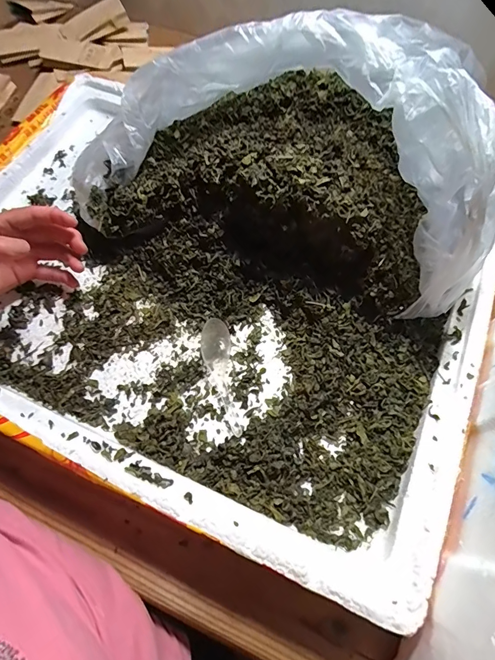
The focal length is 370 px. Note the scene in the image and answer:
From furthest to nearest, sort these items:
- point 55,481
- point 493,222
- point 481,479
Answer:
point 55,481 > point 493,222 > point 481,479

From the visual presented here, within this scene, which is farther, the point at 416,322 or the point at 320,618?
the point at 416,322

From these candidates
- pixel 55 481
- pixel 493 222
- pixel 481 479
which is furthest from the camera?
pixel 55 481

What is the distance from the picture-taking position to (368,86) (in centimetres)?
31.6

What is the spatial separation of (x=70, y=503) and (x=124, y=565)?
0.250 ft

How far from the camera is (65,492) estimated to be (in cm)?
35.6

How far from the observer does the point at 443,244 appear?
1.089 feet

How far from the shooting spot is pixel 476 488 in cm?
29.2

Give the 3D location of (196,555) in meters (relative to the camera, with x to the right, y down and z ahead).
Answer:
(-0.046, 0.204, 0.335)

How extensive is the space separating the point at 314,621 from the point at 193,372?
0.242 m

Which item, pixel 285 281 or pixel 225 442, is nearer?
pixel 225 442

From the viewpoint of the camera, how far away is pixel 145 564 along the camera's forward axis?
334 mm

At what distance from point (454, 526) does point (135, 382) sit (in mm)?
307

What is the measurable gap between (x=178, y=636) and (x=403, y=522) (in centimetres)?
22.8

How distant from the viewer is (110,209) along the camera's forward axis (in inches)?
15.67

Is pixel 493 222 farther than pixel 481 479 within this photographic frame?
Yes

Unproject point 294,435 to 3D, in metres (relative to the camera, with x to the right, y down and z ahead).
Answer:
(0.044, 0.099, 0.349)

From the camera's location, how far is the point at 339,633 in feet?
1.014

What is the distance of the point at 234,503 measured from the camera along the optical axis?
1.035ft

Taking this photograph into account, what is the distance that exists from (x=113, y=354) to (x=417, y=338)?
0.309 metres

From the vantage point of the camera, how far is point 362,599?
0.274 meters

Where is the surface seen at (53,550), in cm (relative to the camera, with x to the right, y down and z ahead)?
(-15.1, 17.2, 28.9)

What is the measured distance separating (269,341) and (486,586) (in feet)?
0.835
